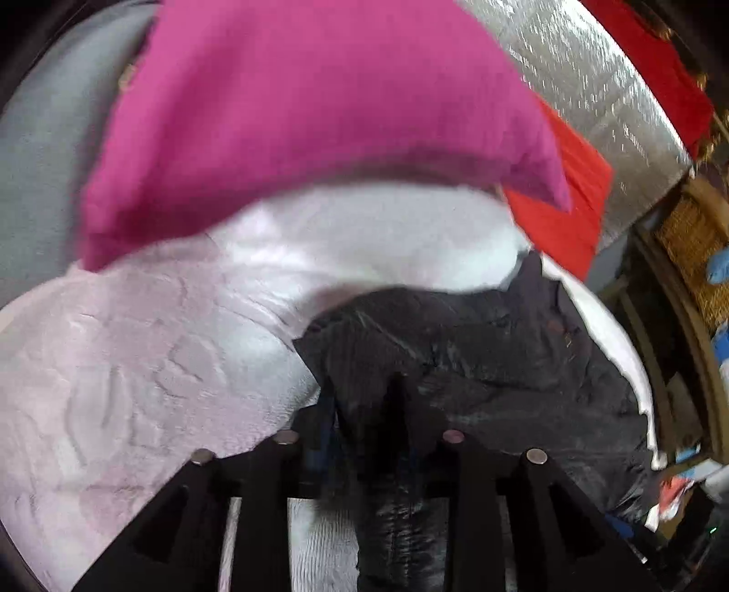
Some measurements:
**Depth to pixel 175,324, please. Use inches. Round it.**
5

**Locate a white-covered bed and estimate the distance from the camera (inches).**
137,364, 4 in

